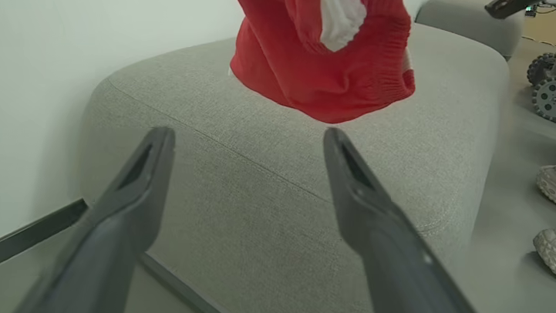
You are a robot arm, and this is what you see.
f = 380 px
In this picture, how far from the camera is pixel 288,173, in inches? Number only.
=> 16.1
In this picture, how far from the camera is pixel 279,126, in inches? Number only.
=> 17.7
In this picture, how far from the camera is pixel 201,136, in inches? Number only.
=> 17.5
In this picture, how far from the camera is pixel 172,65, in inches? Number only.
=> 21.3
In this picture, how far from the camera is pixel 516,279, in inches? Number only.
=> 31.2
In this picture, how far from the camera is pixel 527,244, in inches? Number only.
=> 35.1
